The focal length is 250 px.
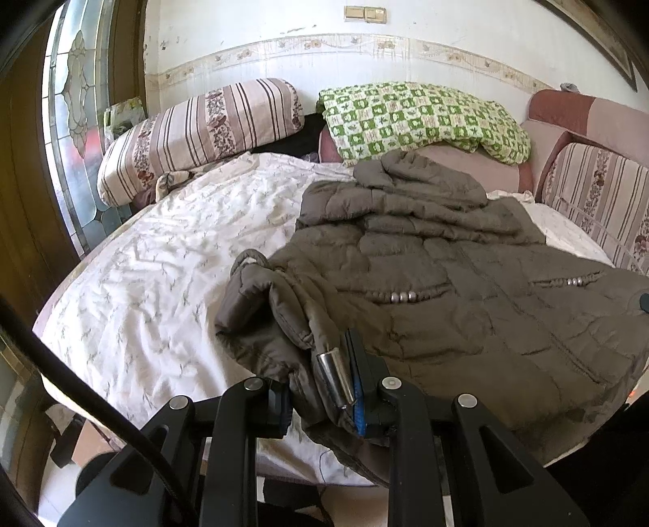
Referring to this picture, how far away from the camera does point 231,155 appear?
70.8cm

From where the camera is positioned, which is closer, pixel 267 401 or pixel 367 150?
pixel 267 401

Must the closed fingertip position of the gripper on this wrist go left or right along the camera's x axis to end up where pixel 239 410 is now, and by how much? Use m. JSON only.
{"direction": "left", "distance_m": 0.025}

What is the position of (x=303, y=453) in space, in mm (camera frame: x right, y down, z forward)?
(-15, 139, 152)

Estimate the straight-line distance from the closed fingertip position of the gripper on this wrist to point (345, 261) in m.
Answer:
0.175

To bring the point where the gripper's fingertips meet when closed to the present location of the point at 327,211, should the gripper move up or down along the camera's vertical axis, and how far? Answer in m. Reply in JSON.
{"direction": "up", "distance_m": 0.129}

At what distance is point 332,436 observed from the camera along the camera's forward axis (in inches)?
3.62

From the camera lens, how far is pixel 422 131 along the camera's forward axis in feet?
1.960

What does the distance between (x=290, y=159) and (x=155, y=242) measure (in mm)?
484

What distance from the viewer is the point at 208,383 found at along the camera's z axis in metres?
0.175

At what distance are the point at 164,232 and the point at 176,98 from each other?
3.079 feet

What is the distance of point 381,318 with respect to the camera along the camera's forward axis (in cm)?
22.4

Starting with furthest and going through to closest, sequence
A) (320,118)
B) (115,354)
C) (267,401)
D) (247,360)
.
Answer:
1. (320,118)
2. (115,354)
3. (247,360)
4. (267,401)

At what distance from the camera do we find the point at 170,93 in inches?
32.23

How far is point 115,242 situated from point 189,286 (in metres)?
0.324

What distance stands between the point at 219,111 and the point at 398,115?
55.6 centimetres

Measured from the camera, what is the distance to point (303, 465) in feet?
0.481

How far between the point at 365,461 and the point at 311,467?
9.4cm

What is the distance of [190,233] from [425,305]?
16.52 inches

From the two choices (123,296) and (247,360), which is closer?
(247,360)

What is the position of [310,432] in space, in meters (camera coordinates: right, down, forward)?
(-0.005, 0.072, 0.094)

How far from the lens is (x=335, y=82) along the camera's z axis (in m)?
0.799

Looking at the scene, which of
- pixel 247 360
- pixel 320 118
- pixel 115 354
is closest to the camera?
pixel 247 360

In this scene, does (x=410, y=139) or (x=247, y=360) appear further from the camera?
(x=410, y=139)

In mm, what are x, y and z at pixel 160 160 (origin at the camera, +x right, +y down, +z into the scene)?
(-512, -349, 610)

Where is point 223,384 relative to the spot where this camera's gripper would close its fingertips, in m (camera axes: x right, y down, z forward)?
(-0.079, 0.057, 0.044)

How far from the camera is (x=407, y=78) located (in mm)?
754
